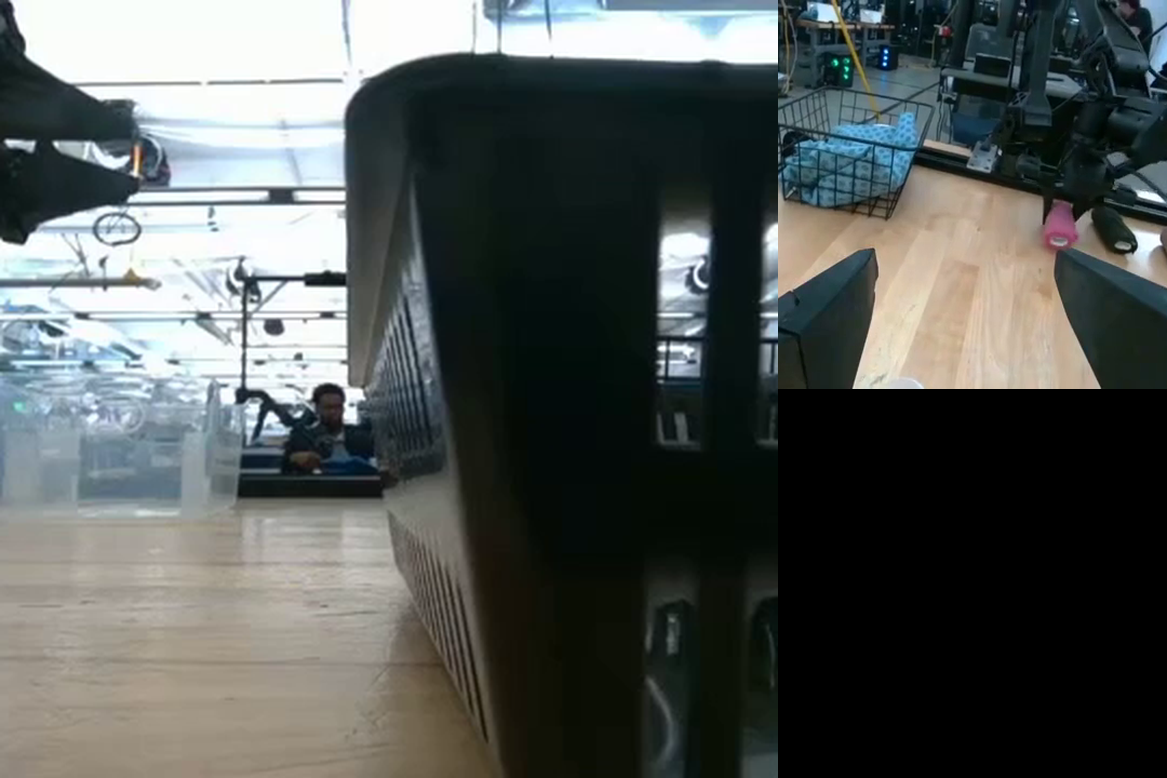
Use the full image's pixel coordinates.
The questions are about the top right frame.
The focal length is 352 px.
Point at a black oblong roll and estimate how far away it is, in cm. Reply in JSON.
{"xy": [1115, 229], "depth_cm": 54.7}
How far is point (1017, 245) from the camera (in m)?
0.51
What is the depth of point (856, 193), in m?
0.50
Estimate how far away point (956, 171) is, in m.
0.71
